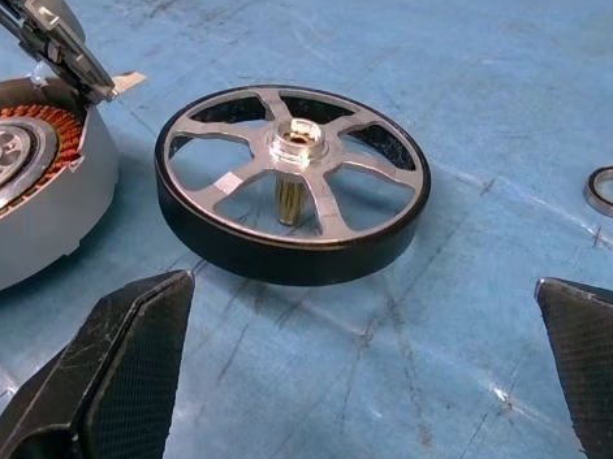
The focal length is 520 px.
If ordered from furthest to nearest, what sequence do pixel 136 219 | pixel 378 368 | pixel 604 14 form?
pixel 604 14
pixel 136 219
pixel 378 368

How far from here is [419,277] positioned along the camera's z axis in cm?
15.5

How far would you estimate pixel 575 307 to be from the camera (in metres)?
0.09

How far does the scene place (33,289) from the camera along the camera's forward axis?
0.17 metres

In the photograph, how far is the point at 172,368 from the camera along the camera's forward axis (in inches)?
3.53

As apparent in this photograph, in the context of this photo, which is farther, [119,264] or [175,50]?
[175,50]

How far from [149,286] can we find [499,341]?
0.313ft

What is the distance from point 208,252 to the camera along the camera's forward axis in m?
0.14

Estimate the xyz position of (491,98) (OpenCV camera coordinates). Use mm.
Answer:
(74, -53, 207)

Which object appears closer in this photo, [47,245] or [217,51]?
[47,245]

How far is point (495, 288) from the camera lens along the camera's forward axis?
0.487ft

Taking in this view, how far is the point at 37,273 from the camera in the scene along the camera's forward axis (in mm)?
179

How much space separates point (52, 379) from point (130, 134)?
7.09 inches

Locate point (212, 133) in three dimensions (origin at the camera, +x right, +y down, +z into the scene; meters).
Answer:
(-0.030, -0.031, 0.168)

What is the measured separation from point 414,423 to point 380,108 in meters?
0.13

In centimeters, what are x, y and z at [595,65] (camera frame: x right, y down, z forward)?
(11.9, -6.8, 21.2)

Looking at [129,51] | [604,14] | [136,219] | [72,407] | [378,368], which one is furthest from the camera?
[129,51]

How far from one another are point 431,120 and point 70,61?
13.3 cm

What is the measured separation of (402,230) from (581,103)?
106 mm

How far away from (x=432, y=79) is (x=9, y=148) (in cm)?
16.9

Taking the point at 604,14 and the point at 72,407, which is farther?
the point at 604,14

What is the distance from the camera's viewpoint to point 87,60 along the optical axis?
0.17 m

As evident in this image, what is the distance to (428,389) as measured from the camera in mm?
132
